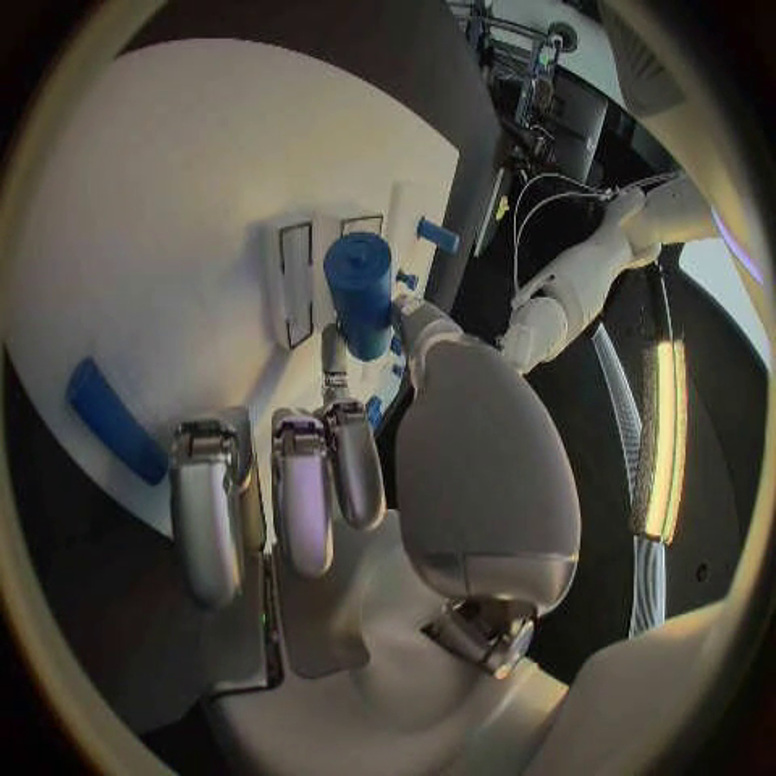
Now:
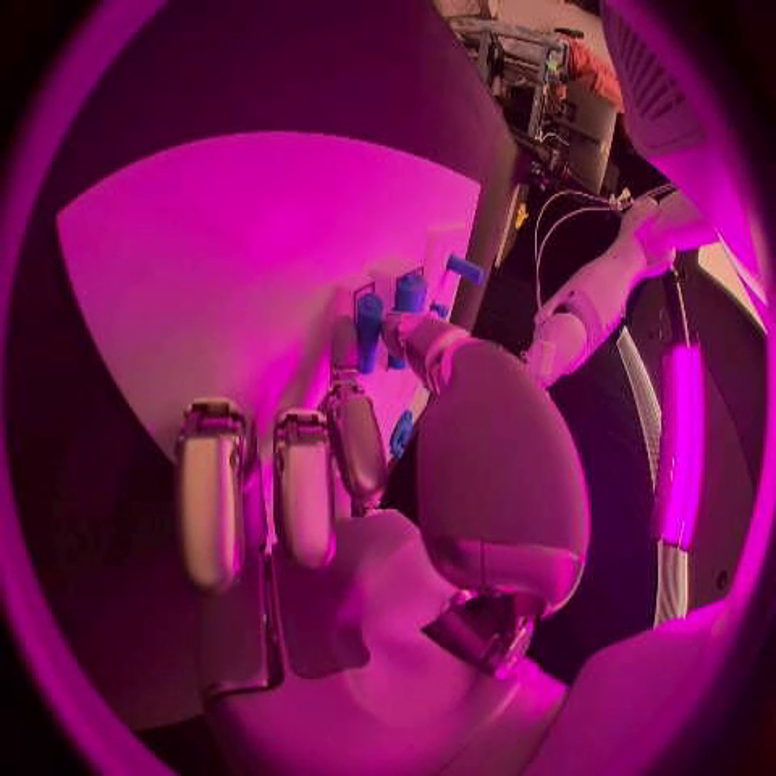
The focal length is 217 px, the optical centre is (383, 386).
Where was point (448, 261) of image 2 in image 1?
[419, 224]
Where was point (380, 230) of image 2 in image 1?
[327, 165]
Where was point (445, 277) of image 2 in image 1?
[416, 243]
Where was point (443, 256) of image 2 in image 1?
[413, 216]
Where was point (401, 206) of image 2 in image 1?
[357, 143]
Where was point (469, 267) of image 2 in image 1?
[443, 233]
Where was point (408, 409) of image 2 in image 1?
[375, 396]
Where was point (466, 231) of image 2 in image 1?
[441, 200]
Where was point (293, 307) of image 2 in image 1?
[200, 249]
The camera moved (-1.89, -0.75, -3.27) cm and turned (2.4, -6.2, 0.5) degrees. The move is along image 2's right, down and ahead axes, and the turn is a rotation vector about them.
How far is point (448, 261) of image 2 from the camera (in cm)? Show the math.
Match in image 1: (419, 224)
Lens distortion: too large to triangulate
Depth ≈ 23.5 cm
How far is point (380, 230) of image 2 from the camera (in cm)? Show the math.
Match in image 1: (327, 165)
Lens distortion: too large to triangulate
Depth ≈ 13.1 cm
